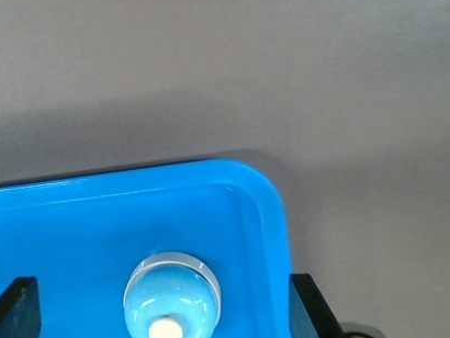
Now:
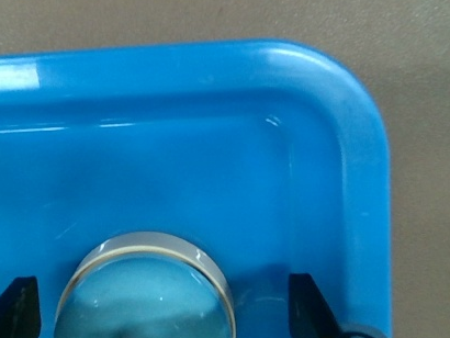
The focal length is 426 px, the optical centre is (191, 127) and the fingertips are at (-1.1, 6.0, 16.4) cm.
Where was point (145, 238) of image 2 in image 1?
[167, 256]
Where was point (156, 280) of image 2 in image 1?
[174, 279]
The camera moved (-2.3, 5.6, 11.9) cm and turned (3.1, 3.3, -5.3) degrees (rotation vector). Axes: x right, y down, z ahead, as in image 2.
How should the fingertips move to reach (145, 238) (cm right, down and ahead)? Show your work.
Same point in image 1: (167, 256)
Lens distortion: small
Without the rotation = (167, 256) rotated by (-3.1, -3.3, 5.3) degrees = (128, 278)
Parallax in y = 278 - 238 = 40 px
Pixels from centre = 278 - 127 = 151 px
Depth = (focal length * move down - pixels from centre * move ahead) / parallax = (426 * 5.6 - 151 * 11.9) / 40 = (2385.6 - 1796.9) / 40 = 588.7 / 40 = 14.7 cm
Right of the camera = (x - centre x) * depth / focal length = (145 - 191) * 14.7 / 426 = -1.6 cm
Down from the camera = (y - centre y) * depth / focal length = (238 - 127) * 14.7 / 426 = 3.8 cm
From the fingertips = (right, down, depth) - fingertips = (-1.6, 3.8, 14.7) - (-1.1, 6.0, 16.4) = (-0.5, -2.2, -1.7) cm
Between the fingers? no
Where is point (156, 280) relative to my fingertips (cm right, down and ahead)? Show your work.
Same point in image 1: (174, 279)
Lens distortion: small
Without the rotation = (174, 279) rotated by (-3.1, -3.3, 5.3) degrees = (133, 303)
Parallax in x = 133 - 156 = -23 px
Pixels from centre = 133 - 191 = -58 px
Depth = (focal length * move right - pixels from centre * move ahead) / parallax = (426 * (-2.3) - (-58) * 11.9) / (-23) = (-979.8 - (-690.2)) / (-23) = -289.6 / (-23) = 12.6 cm
Right of the camera = (x - centre x) * depth / focal length = (156 - 191) * 12.6 / 426 = -1.0 cm
Down from the camera = (y - centre y) * depth / focal length = (280 - 127) * 12.6 / 426 = 4.5 cm
From the fingertips = (right, down, depth) - fingertips = (-1.0, 4.5, 12.6) - (-1.1, 6.0, 16.4) = (0.1, -1.5, -3.8) cm
Between the fingers? no
